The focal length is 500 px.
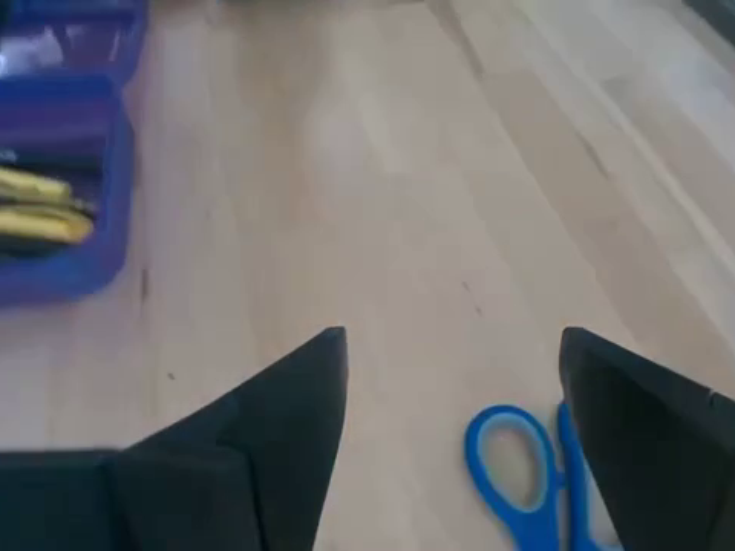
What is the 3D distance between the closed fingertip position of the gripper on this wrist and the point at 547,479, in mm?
134

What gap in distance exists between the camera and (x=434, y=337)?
0.25 metres

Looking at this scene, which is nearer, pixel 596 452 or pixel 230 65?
pixel 596 452

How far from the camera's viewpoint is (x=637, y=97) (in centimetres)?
36.1

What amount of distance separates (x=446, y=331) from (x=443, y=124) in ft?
0.52

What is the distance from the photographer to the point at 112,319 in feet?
0.85

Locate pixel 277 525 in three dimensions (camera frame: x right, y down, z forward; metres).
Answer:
(-0.012, 0.035, 0.070)

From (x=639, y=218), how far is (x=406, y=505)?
0.22 meters

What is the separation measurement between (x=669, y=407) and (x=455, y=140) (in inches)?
11.42

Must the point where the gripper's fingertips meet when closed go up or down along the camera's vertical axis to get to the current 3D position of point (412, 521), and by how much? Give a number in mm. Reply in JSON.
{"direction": "down", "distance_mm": 85}

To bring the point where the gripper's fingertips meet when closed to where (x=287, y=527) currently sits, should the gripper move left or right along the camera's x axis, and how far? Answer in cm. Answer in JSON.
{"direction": "left", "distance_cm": 3.1}

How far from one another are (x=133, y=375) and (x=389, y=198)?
16.7cm

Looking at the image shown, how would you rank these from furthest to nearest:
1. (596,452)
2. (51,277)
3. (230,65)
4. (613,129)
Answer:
(230,65) → (613,129) → (51,277) → (596,452)

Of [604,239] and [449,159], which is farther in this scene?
[449,159]

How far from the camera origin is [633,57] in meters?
0.39

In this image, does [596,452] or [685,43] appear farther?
[685,43]

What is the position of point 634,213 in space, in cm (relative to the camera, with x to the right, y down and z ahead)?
(16.8, -3.9, 29.8)

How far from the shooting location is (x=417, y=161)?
322 mm

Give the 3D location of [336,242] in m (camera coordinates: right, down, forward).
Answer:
(-0.017, -0.019, 0.286)

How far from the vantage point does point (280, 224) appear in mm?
293

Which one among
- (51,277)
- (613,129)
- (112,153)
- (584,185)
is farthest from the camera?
(613,129)

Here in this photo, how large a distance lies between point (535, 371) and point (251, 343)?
0.14 m

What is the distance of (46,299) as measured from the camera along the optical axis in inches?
10.11

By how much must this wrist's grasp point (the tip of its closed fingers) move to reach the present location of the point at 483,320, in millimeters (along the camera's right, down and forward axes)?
(42, 5, 151)

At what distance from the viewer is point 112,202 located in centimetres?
27.3

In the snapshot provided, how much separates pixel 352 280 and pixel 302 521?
0.20 m

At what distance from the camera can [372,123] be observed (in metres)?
0.34
